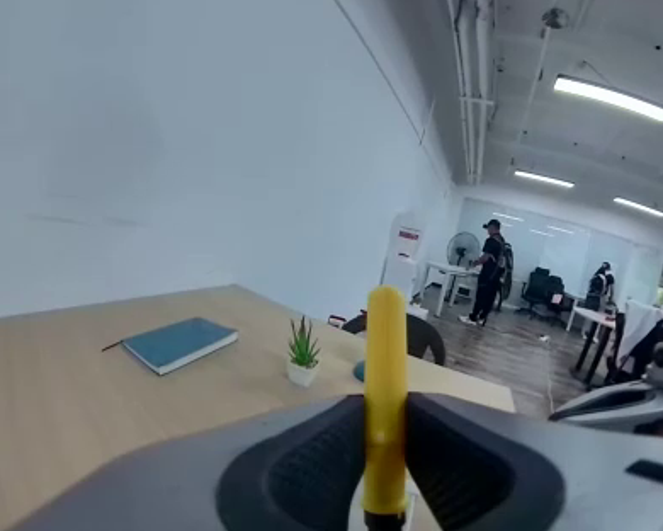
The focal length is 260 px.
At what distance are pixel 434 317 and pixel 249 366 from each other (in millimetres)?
3397

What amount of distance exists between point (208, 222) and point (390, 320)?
2.907 ft

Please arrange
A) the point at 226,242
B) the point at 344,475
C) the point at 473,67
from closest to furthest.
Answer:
the point at 344,475 → the point at 226,242 → the point at 473,67

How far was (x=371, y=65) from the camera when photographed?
1.416 m

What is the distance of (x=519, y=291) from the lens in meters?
4.256

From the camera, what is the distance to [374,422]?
0.100 metres

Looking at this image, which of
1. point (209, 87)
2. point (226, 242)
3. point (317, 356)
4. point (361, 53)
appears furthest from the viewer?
point (361, 53)

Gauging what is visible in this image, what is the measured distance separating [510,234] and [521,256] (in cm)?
49.9

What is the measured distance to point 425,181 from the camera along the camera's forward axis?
3057mm

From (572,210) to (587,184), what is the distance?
65.5cm

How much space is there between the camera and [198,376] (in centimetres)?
44.5

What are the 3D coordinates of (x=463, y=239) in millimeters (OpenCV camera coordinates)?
(2300, -471, 4097)

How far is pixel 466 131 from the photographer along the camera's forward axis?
9.998 feet

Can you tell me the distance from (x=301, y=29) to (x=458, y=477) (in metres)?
1.389

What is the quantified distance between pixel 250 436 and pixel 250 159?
1013 mm

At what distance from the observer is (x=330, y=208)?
1.486 m

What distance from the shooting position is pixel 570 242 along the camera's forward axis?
147.09 inches

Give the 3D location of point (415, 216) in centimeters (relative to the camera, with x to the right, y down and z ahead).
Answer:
(82.7, -48.8, 242.4)

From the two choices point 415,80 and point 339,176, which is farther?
point 415,80

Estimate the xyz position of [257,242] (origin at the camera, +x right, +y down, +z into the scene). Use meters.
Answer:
(-0.310, -0.095, 1.076)

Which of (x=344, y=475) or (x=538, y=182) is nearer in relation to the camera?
(x=344, y=475)

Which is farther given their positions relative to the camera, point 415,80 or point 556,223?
point 556,223

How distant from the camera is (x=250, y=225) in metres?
1.023
